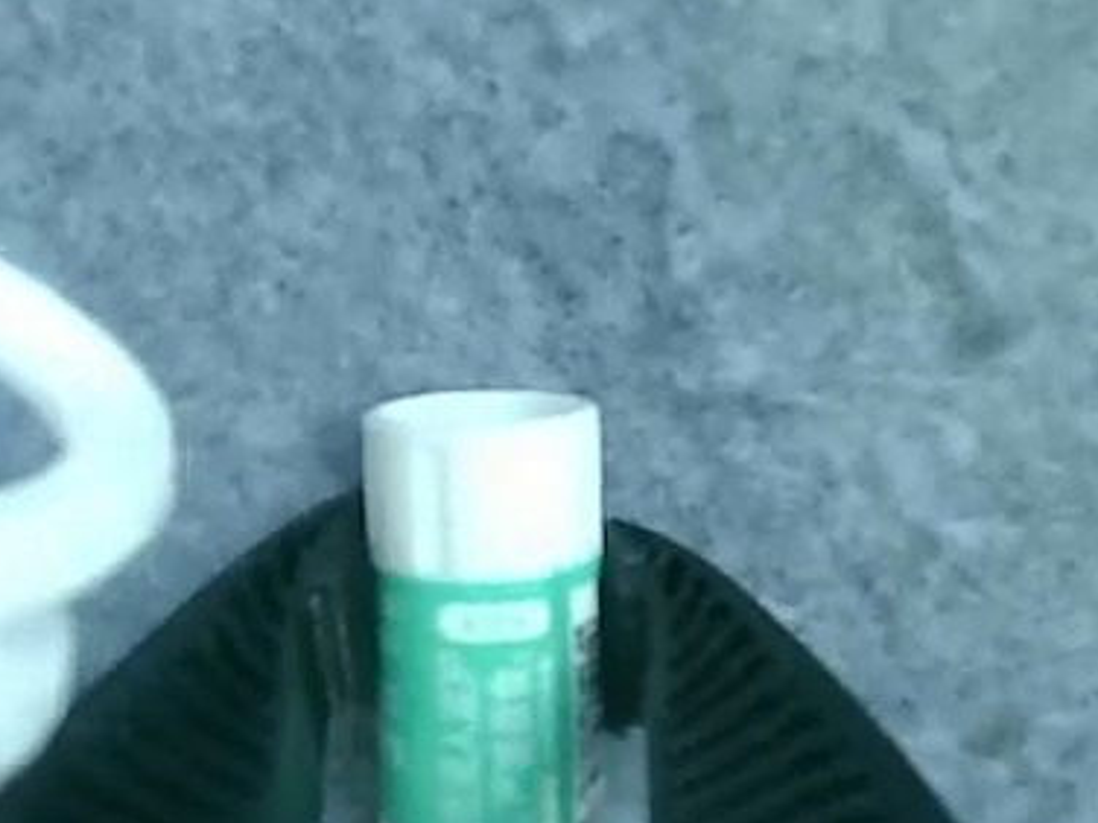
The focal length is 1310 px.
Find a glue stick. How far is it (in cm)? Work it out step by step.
Location: (486, 515)
Opposite edges: (379, 697), (595, 693)
Span in pixels = sqrt((595 - 379)^2 + (697 - 693)^2) = 216 px
Physical span ≈ 1.8 cm
Distance from the camera = focal length * physical span / span in pixels = 1310 * 1.8 / 216 = 10.9 cm
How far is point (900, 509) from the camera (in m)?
0.121
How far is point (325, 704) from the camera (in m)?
0.107
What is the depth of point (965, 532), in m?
0.122
